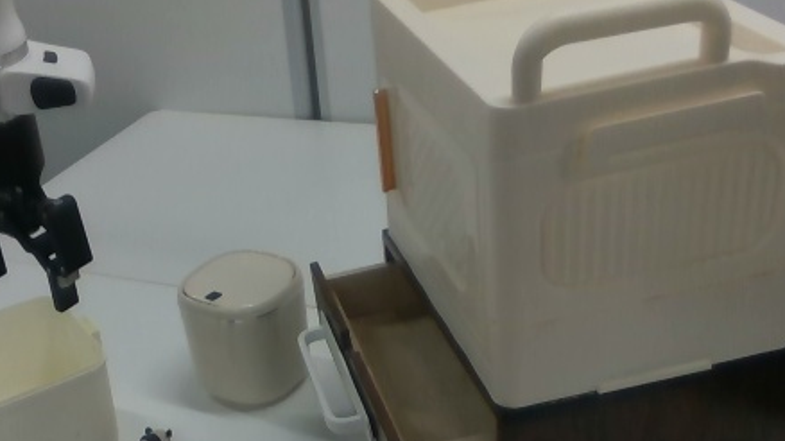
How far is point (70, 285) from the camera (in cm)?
89.3
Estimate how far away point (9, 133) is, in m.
0.821
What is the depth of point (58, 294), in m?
0.895
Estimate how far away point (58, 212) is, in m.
0.842
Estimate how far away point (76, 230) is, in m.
0.859
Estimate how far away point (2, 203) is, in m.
0.871
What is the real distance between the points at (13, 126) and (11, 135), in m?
0.010
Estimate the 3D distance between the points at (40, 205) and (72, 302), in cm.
9.0
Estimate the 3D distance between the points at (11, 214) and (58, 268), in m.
0.056
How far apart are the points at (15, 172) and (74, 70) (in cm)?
9.2
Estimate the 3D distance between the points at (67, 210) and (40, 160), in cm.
4.8
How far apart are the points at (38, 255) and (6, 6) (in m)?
0.194
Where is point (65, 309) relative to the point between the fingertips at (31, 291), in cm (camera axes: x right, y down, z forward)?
3.5, 1.7, -3.1
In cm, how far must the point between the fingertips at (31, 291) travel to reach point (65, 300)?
5.5
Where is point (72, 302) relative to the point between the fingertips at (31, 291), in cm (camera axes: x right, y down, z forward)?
4.2, 1.1, -3.5
